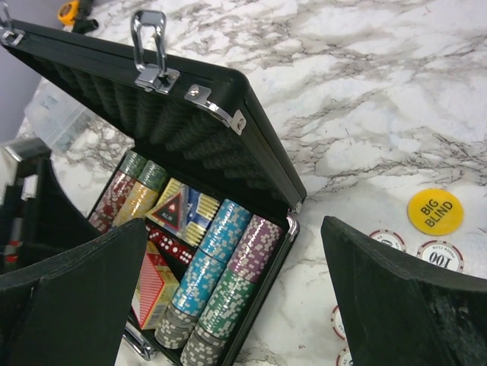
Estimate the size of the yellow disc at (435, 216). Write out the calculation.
True size ≈ 4.9 cm
Edges: (435, 189), (435, 235)
Apparent size = 235 − 189 = 46 px
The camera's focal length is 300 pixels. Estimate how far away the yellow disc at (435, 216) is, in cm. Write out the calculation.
Distance from the camera = focal length × true size ÷ apparent size = 300 × 4.9 ÷ 46 = 32.0 cm
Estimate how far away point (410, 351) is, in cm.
7.1
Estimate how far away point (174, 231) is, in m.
0.383
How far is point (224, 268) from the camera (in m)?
0.347
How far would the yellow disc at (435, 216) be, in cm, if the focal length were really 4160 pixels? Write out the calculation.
Distance from the camera = focal length × true size ÷ apparent size = 4160 × 4.9 ÷ 46 = 443.1 cm
